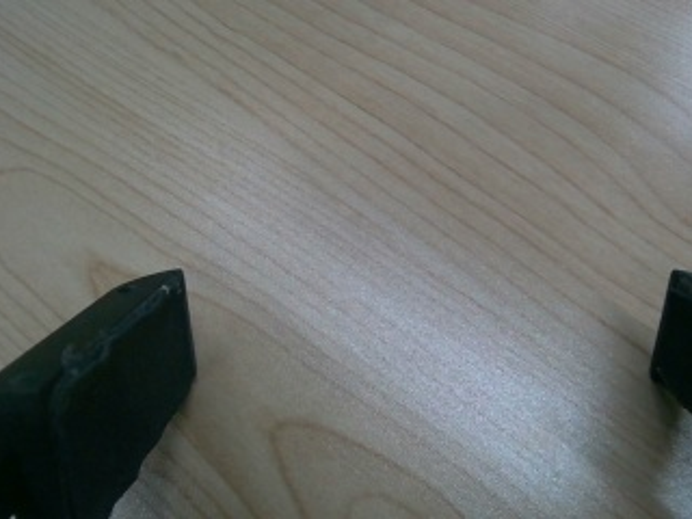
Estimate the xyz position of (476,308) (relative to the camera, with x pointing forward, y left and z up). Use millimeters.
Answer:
(102, -29, -11)

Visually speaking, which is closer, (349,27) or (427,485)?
(427,485)

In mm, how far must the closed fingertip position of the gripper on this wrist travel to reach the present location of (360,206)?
24

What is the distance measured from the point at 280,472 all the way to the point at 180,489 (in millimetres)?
19

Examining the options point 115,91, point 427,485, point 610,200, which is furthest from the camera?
point 115,91

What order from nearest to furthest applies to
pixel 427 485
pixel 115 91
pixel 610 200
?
pixel 427 485, pixel 610 200, pixel 115 91

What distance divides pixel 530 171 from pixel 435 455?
7.2 centimetres

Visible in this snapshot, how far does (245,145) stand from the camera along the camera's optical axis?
0.413 feet

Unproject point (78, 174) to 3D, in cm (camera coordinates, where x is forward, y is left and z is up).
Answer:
(12.5, 6.8, 2.2)

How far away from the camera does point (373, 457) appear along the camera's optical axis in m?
0.090

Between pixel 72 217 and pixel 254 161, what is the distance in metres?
0.046

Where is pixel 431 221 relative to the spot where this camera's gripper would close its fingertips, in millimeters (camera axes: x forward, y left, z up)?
(0, -4, 16)

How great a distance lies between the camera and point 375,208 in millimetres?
115

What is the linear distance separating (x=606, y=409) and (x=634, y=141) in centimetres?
7.2

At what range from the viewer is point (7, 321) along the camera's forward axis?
0.108m

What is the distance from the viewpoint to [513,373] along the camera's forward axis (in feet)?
0.311

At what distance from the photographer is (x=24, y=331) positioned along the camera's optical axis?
10.7cm

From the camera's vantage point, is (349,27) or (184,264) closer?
(184,264)

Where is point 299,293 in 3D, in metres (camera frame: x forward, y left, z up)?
(0.106, 0.010, -0.007)

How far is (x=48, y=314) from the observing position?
4.25 inches

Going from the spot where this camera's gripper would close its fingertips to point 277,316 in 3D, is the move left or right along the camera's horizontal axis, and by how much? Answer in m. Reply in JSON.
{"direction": "left", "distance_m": 0.032}

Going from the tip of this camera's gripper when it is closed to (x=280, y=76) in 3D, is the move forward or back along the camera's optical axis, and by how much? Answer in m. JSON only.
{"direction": "forward", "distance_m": 0.025}

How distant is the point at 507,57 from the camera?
135 mm

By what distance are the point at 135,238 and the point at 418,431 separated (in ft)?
0.258

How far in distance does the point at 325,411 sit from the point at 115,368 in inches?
1.72

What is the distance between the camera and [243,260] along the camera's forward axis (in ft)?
0.364
